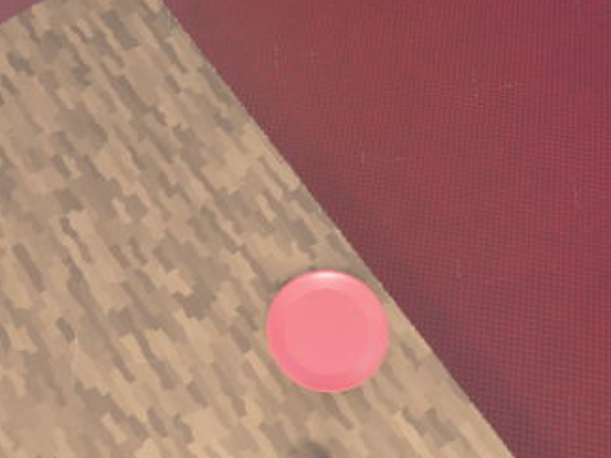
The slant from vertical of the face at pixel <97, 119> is 90 deg.
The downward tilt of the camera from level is 72 deg.
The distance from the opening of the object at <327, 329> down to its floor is 0.8 centimeters.
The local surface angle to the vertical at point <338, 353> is 90 deg.
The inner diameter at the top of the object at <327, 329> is 15.2 centimeters.
